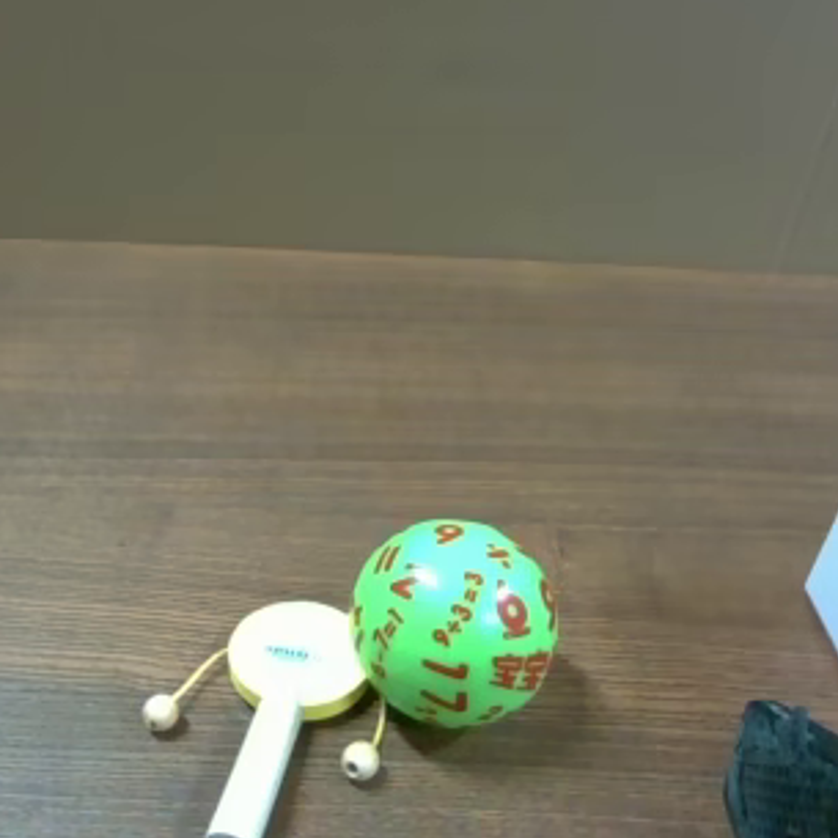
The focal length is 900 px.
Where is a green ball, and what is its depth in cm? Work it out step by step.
Position in the image: (454, 600)
Endpoints: (454, 520), (454, 726)
Apparent span = 726 − 520 = 206 px
Physical span ≈ 6.2 cm
Depth = focal length × physical span ÷ apparent span = 900 × 6.2 ÷ 206 = 27.1 cm
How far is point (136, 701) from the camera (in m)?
0.305
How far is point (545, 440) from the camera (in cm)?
43.9
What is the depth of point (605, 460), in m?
0.426
